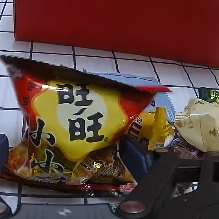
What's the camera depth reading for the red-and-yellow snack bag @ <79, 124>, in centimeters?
12.3

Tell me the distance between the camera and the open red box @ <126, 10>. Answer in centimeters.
22.7

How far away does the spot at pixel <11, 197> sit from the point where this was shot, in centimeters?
14.9

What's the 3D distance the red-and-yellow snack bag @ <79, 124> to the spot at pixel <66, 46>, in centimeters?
16.2

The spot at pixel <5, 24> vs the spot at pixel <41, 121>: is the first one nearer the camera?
no

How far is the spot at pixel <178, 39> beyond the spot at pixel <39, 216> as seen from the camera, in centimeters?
20.8

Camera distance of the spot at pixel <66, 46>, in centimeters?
26.0

